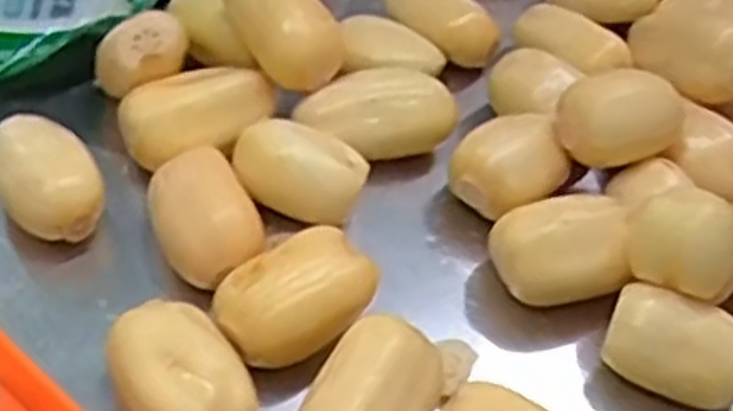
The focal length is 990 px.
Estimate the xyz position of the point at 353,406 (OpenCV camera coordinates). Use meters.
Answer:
(-0.008, 0.121, 0.592)

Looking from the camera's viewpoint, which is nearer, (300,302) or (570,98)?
(300,302)

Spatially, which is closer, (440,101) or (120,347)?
(120,347)

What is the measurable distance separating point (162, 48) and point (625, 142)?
0.364 metres

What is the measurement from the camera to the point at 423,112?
31.16 inches

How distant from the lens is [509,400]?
2.057ft

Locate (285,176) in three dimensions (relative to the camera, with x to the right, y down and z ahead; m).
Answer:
(-0.061, -0.022, 0.742)

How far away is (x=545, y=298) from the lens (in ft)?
2.349

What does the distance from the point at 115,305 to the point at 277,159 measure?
0.536 feet

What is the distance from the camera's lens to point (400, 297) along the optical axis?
2.486 feet

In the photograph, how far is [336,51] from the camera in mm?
799

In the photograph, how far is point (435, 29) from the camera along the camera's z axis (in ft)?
2.866

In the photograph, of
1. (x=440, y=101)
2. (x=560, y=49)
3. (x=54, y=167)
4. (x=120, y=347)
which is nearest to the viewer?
(x=120, y=347)

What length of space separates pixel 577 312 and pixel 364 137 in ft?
0.725

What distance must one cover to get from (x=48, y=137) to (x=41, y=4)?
0.205 m

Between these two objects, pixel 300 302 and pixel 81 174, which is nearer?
pixel 300 302

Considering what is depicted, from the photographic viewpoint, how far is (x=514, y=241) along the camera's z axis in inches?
27.78

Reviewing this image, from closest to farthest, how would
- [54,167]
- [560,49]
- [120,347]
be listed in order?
[120,347]
[54,167]
[560,49]

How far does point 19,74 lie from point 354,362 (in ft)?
1.286

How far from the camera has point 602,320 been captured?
72.1cm

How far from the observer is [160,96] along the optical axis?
0.755 metres

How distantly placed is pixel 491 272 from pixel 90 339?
30.3 cm

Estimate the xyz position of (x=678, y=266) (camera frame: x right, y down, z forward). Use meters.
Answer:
(0.217, 0.043, 0.694)
